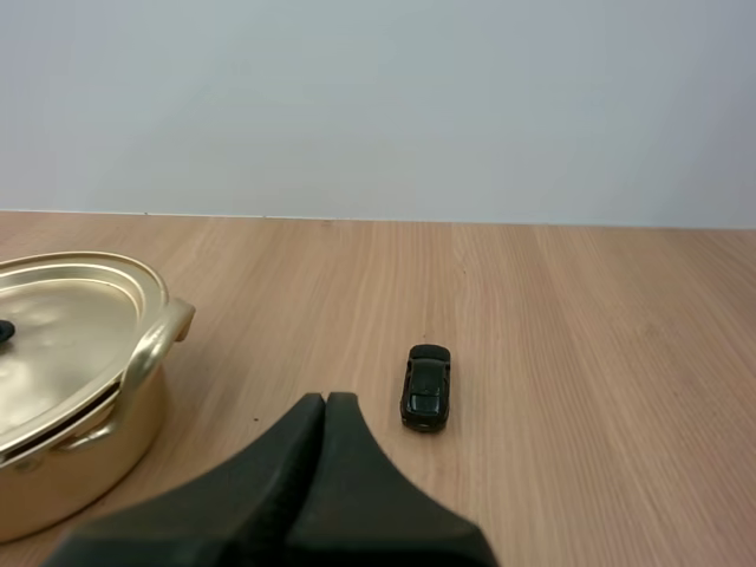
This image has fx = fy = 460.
1. Determine whether the black toy car is narrower than 0.01 m. True or false?
False.
2. What's the spatial distance between the lid at <77, 310> and the black toy car at <429, 365>? A rough figure will do. Reply in plain English.
The distance from the lid at <77, 310> to the black toy car at <429, 365> is 0.20 m.
